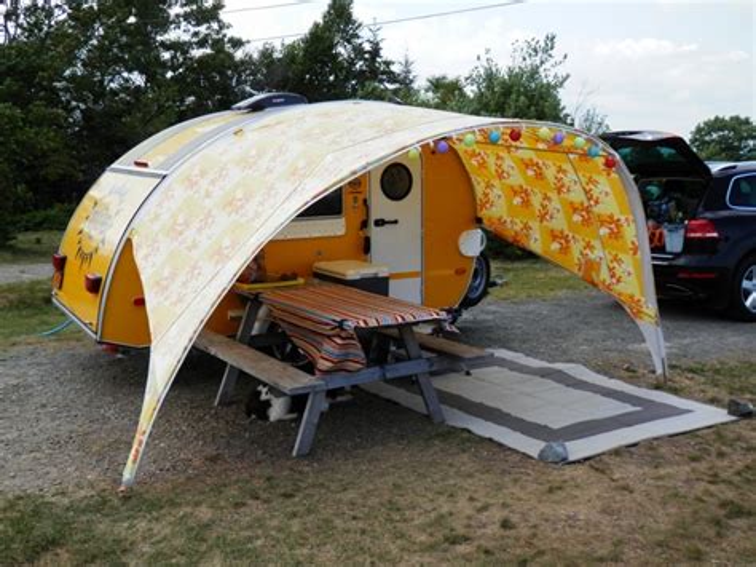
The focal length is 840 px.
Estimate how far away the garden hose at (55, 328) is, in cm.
937.9
